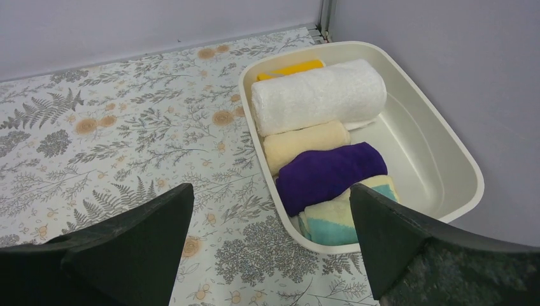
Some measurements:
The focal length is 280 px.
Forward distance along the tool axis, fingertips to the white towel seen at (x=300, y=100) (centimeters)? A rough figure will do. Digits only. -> 25
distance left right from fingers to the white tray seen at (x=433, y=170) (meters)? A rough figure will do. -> right: 0.25
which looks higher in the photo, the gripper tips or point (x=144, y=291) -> the gripper tips
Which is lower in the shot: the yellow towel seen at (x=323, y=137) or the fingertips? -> the fingertips
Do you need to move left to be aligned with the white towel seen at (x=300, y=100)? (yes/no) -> no
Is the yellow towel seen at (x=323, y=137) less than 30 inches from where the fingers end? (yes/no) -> yes
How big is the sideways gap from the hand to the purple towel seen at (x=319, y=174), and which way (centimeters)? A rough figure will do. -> right: 7
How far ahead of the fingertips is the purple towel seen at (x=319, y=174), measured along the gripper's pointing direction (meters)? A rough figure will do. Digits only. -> 0.14
